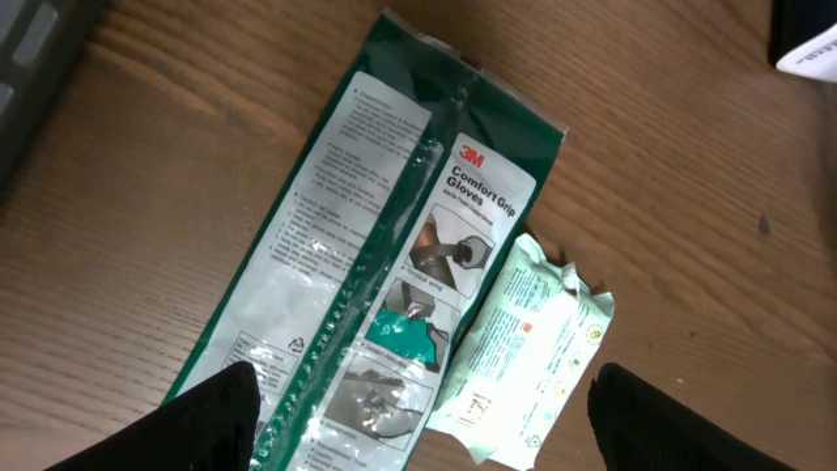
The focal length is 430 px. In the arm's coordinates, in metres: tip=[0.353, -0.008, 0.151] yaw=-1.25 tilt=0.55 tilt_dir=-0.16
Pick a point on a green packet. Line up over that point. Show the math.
Green packet: at (370, 267)
Spot straight below the gripper: (347, 301)
Gap right in the image ≈ 0.012 m
Gap up in the image ≈ 0.019 m
Image right, in the arm's axes = (cos(yaw), sin(yaw)) = (cos(-1.25), sin(-1.25)) = (0.315, -0.949)
Image up, in the arm's axes = (-sin(yaw), cos(yaw)) = (0.949, 0.315)
Move = gap right * image right + gap up * image up = 0.012 * (0.315, -0.949) + 0.019 * (0.949, 0.315) = (0.022, -0.005) m
New position = tip + move = (0.353, -0.008) + (0.022, -0.005) = (0.375, -0.013) m
Distance to move = sqrt(0.022^2 + (-0.005)^2) = 0.023 m
Lined up before moving (within 0.02 m)? 0.023 >= 0.02, so no
